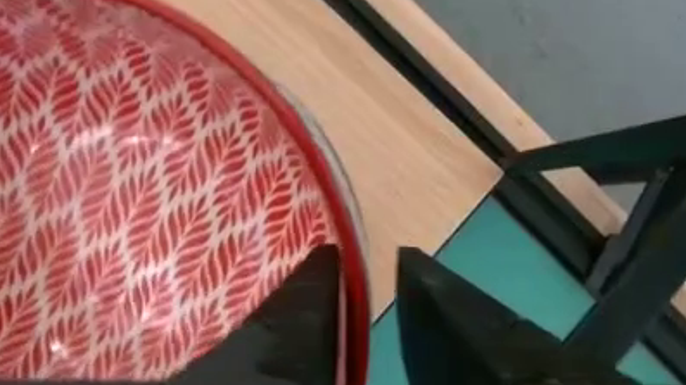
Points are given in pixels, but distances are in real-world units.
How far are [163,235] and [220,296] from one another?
0.02 m

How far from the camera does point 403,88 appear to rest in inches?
9.92

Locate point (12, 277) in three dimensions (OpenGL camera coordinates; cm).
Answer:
(-7.2, -1.9, -11.9)

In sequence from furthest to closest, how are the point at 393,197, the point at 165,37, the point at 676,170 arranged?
1. the point at 393,197
2. the point at 676,170
3. the point at 165,37

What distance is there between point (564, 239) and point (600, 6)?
1011 mm

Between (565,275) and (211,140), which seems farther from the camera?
(565,275)

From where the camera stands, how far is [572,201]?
27.7 centimetres

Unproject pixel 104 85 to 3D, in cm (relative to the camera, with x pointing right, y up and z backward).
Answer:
(-5.0, 2.2, -11.4)

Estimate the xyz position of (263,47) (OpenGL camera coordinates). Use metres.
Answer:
(-0.036, 0.065, -0.246)

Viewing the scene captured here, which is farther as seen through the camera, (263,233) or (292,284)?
(263,233)

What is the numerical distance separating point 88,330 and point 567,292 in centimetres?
23.3

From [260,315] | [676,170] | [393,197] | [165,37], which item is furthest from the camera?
[393,197]

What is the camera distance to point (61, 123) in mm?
116

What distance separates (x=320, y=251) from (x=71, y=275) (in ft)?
0.20

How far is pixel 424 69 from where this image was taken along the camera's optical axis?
267mm

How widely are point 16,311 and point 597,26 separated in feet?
3.94

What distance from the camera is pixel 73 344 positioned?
0.12 meters

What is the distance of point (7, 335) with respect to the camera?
119 millimetres

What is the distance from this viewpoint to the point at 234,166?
11.7 centimetres

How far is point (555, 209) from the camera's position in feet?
0.90

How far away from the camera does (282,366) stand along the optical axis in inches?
2.44

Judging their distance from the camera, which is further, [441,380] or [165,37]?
[165,37]

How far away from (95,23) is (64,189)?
0.121 ft
